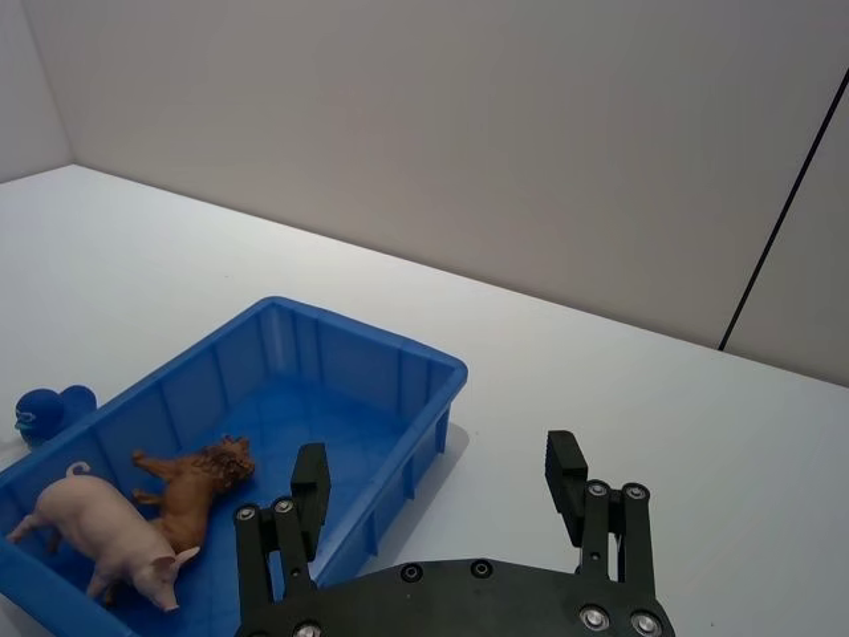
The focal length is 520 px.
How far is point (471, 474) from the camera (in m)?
0.370
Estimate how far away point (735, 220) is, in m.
0.443
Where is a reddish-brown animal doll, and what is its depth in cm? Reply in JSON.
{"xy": [199, 479], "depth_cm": 31.7}
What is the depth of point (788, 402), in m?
0.437
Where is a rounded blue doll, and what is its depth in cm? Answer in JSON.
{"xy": [48, 409], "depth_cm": 35.6}
